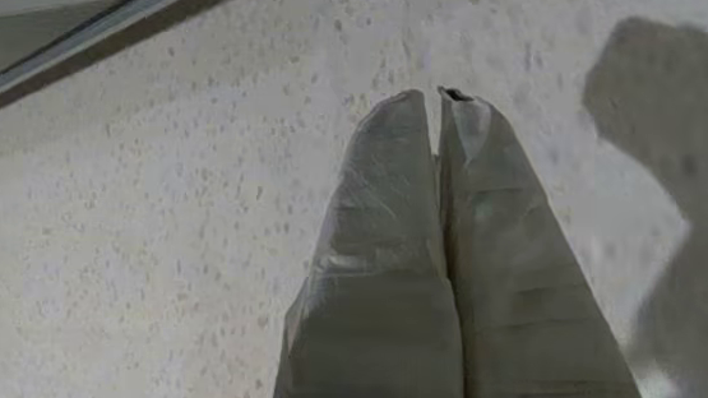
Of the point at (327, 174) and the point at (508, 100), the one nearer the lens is the point at (508, 100).
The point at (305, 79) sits 8.5 in from the camera.
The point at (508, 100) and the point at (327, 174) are 2.2 in apart.
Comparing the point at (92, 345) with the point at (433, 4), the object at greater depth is the point at (92, 345).
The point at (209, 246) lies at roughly 10.0 in from the camera.
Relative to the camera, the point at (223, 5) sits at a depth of 9.6 in.
